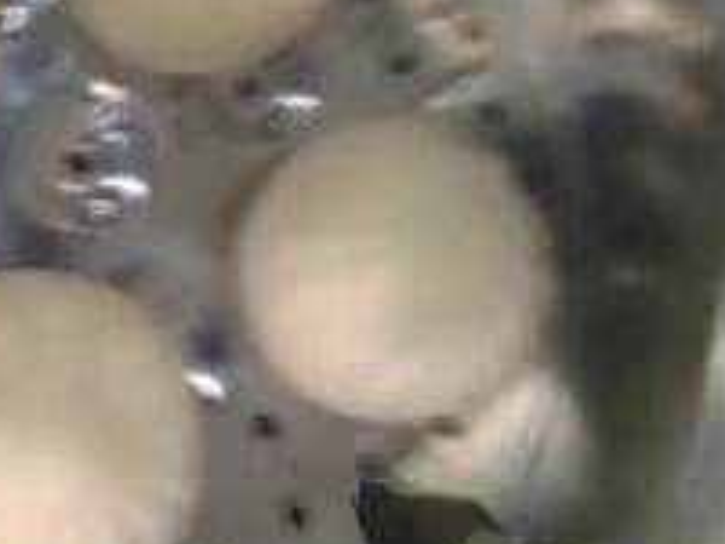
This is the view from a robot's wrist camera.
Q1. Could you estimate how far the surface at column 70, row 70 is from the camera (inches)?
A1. Somewhere near 11.2 inches.

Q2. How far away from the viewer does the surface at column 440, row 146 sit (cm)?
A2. Depth: 28.9 centimetres.

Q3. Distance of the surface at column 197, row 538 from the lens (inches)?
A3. Maybe 11.5 inches.

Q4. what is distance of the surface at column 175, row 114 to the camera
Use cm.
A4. That's 29.6 centimetres.

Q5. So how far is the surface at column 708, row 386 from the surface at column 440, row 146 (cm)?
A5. 7.7 centimetres or so.

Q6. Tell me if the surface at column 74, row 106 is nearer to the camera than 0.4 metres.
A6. Yes.

